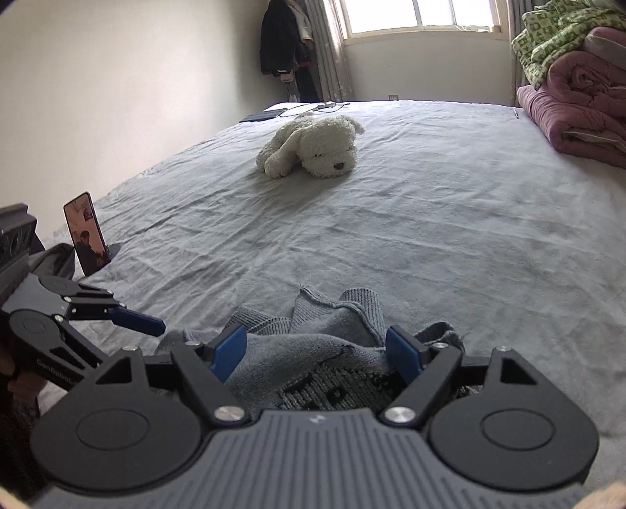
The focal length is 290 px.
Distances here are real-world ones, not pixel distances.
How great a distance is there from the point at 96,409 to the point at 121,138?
1932 millimetres

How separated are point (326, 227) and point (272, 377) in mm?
298

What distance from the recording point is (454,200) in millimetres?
408

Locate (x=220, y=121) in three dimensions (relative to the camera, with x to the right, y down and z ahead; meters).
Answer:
(-0.731, -1.068, 1.982)

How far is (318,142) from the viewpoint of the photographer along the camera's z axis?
0.531 m

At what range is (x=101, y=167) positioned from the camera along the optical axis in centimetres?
133.4

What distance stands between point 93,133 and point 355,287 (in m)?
1.803

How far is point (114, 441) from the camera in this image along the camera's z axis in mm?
40

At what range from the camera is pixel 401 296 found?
281 millimetres

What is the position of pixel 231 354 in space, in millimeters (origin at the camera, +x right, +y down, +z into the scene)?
(-34, 38, 112)

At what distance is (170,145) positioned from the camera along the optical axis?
5.586 ft

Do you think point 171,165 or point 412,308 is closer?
point 412,308

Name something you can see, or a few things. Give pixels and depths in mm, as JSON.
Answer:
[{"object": "white plush dog", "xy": [313, 147], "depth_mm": 538}]

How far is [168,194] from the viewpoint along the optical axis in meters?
0.720

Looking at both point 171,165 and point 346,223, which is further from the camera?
point 171,165

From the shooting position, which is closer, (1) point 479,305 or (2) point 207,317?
(1) point 479,305

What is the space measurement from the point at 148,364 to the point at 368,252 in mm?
299

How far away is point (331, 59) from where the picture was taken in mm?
2022
